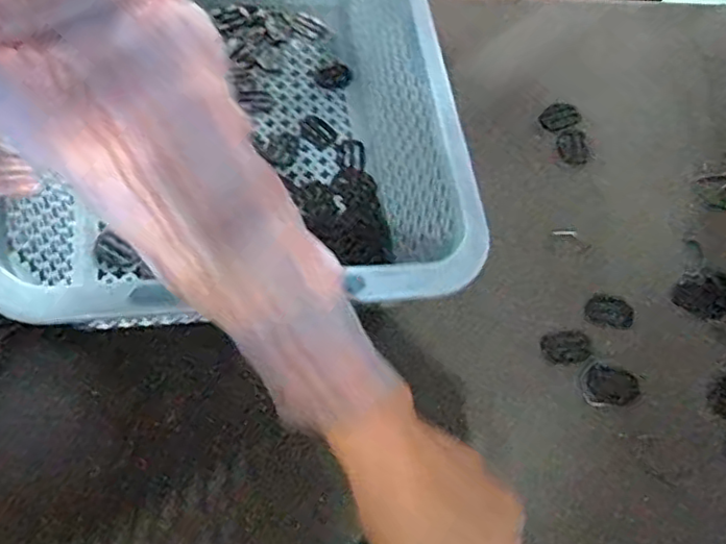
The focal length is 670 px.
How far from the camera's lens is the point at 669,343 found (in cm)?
48.6

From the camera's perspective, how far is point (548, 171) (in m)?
0.562

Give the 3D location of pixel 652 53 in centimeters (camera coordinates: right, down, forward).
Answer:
(25.8, -19.5, 59.8)

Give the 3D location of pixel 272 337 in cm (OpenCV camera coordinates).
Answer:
(-4.0, 2.9, 29.4)

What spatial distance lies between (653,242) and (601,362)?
0.114m

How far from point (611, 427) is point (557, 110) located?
0.276m

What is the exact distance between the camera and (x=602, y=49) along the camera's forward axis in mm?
609

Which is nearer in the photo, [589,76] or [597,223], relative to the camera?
[597,223]

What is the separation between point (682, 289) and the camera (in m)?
0.505

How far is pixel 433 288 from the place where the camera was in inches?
15.75

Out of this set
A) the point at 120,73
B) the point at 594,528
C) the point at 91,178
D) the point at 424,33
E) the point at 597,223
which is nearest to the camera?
the point at 120,73

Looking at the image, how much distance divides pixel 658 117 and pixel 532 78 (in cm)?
11.3

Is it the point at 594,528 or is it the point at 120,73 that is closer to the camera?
the point at 120,73

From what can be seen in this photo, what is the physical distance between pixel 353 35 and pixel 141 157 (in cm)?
38.9

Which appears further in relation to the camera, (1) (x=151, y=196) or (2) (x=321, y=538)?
(2) (x=321, y=538)

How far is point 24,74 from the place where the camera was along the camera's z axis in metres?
0.249

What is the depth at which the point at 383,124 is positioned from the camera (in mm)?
548

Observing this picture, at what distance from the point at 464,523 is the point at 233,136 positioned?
0.673 ft

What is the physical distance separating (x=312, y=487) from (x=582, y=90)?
16.11 inches

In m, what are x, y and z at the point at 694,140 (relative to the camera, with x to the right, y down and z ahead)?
(0.277, -0.110, 0.561)

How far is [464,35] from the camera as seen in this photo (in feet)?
2.044

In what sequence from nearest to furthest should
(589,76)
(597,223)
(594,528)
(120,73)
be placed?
(120,73), (594,528), (597,223), (589,76)

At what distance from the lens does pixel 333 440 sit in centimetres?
30.5
